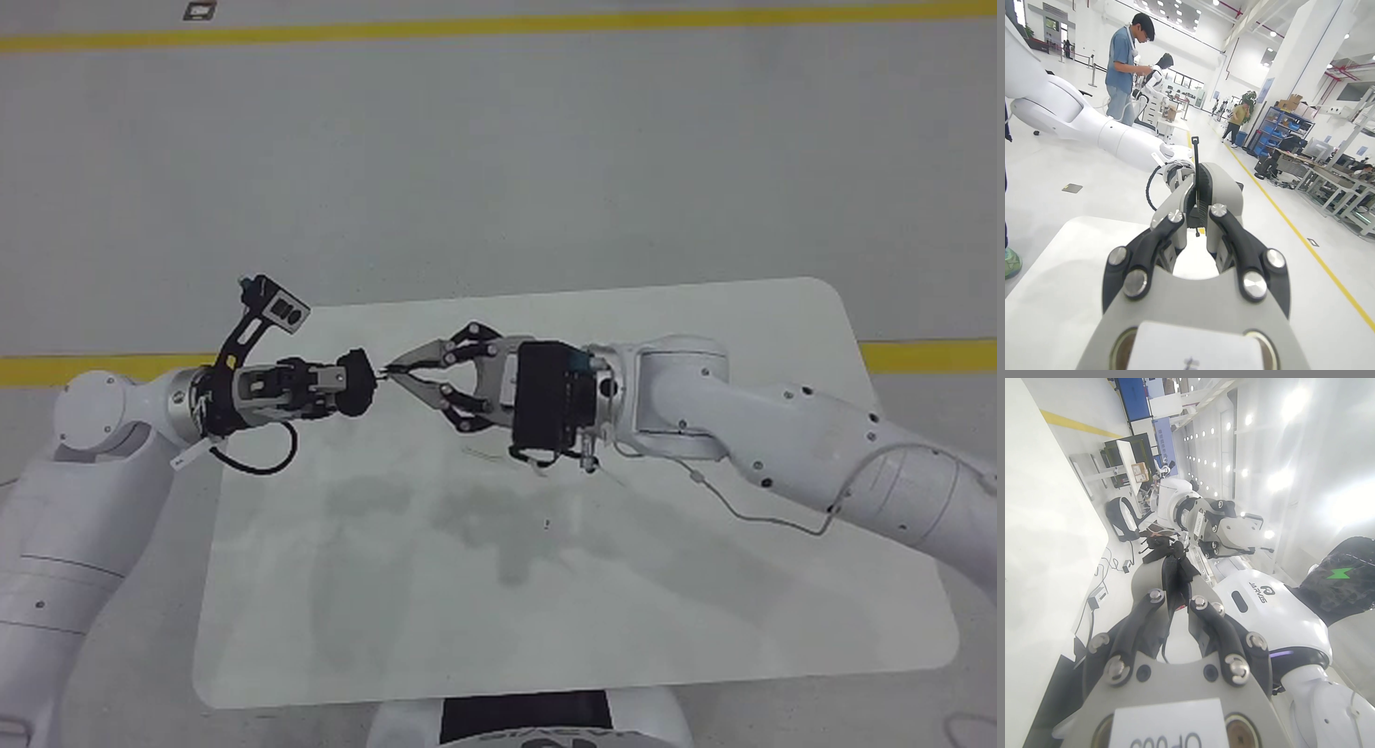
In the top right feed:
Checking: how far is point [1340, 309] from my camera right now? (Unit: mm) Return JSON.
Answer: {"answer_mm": 1401}
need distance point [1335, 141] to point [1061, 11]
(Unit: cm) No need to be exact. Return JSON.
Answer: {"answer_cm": 932}
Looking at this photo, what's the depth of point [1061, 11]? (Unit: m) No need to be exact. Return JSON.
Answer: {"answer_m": 4.61}
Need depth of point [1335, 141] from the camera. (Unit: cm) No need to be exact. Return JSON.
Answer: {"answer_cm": 436}
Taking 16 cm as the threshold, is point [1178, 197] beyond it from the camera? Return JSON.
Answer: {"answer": false}
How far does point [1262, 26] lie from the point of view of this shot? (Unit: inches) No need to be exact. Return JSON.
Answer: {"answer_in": 202}
